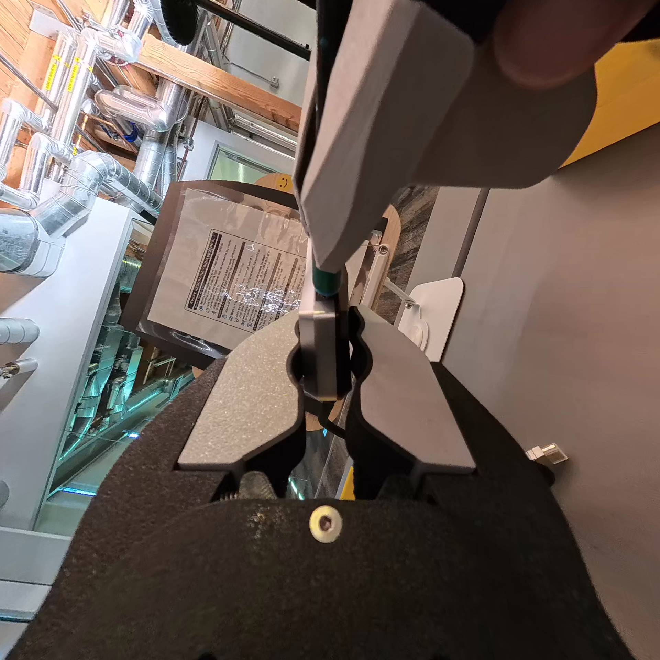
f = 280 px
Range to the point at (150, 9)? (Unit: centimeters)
211.3cm.
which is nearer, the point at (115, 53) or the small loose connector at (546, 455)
The small loose connector at (546, 455).
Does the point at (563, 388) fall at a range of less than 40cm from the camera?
Yes.
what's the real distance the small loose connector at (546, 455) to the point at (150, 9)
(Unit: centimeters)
352.3cm.
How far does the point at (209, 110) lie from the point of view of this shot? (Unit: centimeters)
387.0cm.
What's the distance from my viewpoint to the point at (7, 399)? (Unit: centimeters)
230.4cm.
